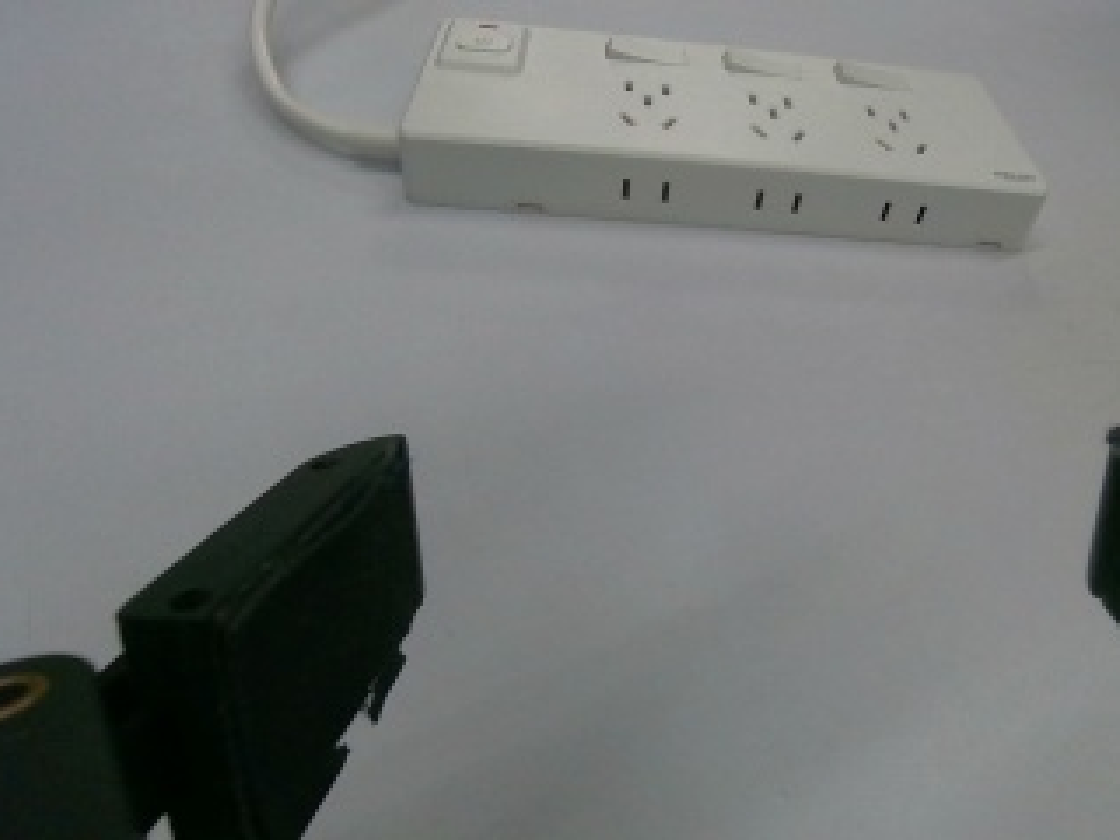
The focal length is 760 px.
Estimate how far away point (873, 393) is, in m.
0.216
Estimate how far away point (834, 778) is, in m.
0.144
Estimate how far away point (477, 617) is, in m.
0.157
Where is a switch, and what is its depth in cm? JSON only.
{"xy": [474, 40], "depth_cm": 26.9}
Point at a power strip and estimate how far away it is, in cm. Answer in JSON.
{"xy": [726, 134], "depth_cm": 25.4}
